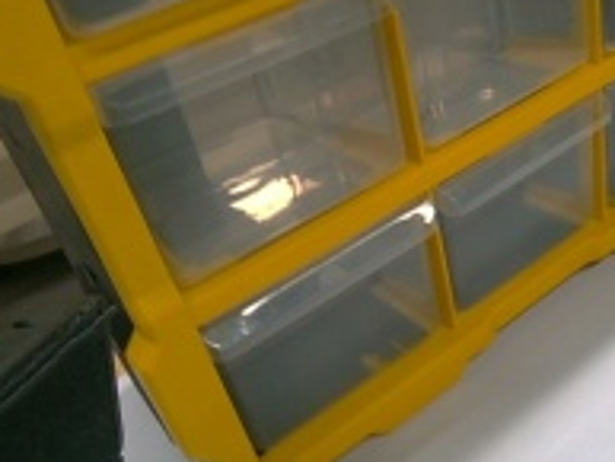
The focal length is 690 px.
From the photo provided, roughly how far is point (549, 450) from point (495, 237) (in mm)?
110

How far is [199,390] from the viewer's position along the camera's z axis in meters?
0.26

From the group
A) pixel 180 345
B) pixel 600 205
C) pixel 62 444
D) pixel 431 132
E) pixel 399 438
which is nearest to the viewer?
pixel 62 444

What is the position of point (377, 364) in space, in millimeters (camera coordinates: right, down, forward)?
(34, 65, 329)

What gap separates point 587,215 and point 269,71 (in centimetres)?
22.7

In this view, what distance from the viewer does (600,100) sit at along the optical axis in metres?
0.35

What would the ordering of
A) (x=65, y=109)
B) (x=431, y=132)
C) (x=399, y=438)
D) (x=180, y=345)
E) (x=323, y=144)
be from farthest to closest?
(x=399, y=438), (x=431, y=132), (x=323, y=144), (x=180, y=345), (x=65, y=109)

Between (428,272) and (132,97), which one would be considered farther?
(428,272)

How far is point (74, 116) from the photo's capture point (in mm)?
208

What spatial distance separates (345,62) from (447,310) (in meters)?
0.14

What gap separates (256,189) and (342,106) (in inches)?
1.87

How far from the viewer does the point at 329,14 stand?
0.24 m

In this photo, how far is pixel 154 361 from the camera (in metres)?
0.24

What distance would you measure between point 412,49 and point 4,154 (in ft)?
4.04

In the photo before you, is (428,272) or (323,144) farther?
(428,272)

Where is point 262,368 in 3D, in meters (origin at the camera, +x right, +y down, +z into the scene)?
(-0.018, 0.058, 0.292)

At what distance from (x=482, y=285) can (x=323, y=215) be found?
0.12 meters

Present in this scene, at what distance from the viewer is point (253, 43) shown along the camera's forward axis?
233 mm

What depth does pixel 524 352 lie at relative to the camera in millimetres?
349

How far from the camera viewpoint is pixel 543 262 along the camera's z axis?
371mm

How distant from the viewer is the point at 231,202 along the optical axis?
0.848 feet

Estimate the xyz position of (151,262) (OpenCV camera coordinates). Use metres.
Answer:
(-0.052, 0.011, 0.238)
